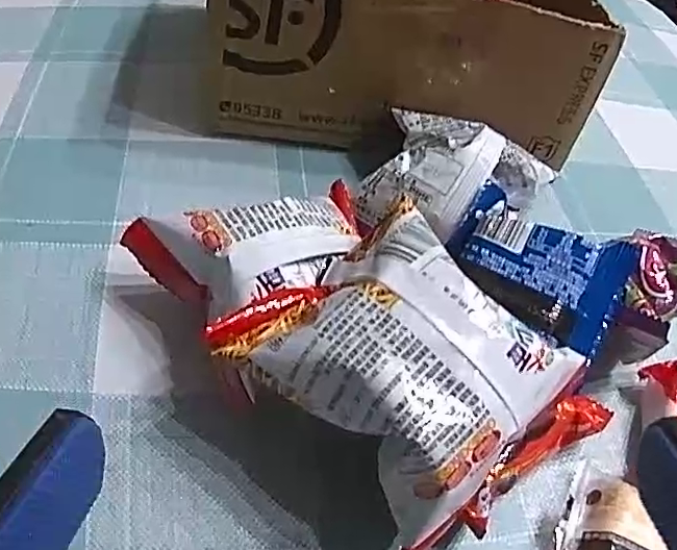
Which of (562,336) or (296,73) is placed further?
(296,73)

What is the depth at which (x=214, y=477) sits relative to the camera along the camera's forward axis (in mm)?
248

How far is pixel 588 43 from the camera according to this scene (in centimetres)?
32.4

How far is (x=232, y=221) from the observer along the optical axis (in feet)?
0.845

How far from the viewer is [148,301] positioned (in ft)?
0.980

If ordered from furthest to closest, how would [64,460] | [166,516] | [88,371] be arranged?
[88,371] > [166,516] > [64,460]

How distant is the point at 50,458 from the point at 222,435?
176 mm

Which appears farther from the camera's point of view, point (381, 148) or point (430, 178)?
point (381, 148)

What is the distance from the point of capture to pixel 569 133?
0.377m

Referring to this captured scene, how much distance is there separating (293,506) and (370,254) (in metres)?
0.106

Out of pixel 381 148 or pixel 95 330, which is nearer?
pixel 95 330

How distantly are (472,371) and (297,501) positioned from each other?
0.320 ft

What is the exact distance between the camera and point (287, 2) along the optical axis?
31.7 centimetres

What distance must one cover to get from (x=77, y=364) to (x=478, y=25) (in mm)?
263

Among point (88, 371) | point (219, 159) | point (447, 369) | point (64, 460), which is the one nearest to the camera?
point (64, 460)

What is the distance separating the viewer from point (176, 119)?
39.2 cm

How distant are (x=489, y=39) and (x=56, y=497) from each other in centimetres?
31.2

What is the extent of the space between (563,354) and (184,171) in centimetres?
23.8

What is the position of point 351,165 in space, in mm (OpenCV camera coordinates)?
(8, -67, 388)

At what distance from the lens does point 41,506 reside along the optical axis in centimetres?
8.5

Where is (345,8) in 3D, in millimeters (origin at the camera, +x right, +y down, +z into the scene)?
(3, -140, 318)

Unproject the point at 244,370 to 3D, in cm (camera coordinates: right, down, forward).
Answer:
(-3.3, 3.3, 21.9)

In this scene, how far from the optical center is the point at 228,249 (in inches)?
9.76
